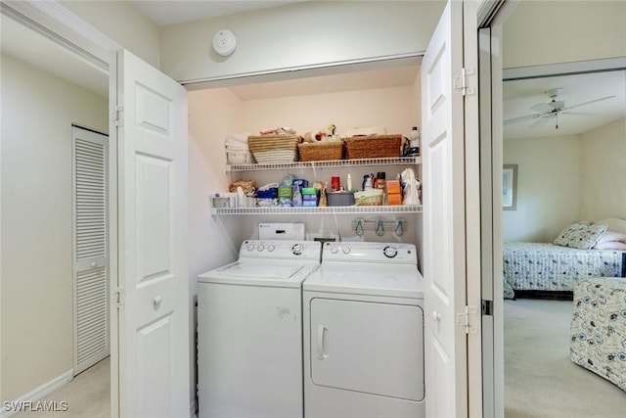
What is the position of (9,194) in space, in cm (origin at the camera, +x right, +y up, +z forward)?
(-198, 10, 171)

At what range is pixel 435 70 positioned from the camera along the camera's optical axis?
1109 mm

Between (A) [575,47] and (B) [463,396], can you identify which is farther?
(A) [575,47]

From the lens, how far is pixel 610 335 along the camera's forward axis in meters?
1.51

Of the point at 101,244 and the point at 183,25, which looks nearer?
the point at 183,25

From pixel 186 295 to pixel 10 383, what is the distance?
53.9 inches

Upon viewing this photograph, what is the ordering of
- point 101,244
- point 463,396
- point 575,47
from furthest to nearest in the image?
1. point 101,244
2. point 575,47
3. point 463,396

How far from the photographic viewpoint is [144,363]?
4.21 ft

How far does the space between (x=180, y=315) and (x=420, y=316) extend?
53.7 inches

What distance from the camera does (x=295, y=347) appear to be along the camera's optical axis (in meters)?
1.63

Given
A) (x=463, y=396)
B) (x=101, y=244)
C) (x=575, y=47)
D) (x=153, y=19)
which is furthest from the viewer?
(x=101, y=244)

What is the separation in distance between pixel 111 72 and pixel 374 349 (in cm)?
195

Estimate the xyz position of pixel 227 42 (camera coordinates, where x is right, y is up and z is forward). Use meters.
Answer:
(-0.48, 0.93, 1.47)

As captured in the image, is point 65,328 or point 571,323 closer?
point 571,323

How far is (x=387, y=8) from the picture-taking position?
1307 millimetres

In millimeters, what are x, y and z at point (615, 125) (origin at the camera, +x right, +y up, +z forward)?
(1455, 400, 1267)

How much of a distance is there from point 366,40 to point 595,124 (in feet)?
4.16

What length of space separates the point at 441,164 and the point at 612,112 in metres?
1.05

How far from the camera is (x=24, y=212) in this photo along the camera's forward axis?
1.79 metres

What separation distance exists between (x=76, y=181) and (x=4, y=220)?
1.53 ft

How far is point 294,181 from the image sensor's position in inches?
90.0

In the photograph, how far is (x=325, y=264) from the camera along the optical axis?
83.3 inches

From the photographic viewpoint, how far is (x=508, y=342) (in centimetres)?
185
